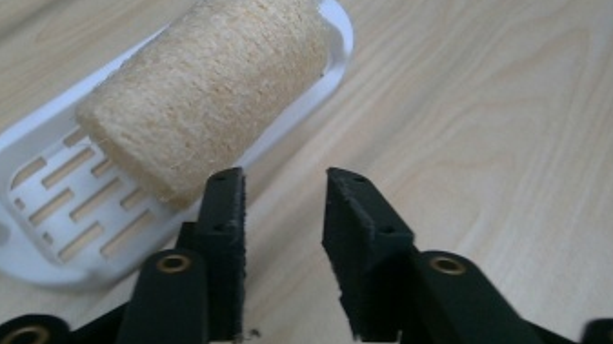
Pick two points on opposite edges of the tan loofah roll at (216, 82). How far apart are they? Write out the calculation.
Real size ≈ 4.4 cm
Edge pixels: (166, 30), (261, 130)
Size in the image = sqrt((261 - 166)^2 + (130 - 30)^2) = 138 px
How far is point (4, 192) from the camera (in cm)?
14.2
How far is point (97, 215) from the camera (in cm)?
14.4
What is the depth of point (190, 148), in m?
0.116
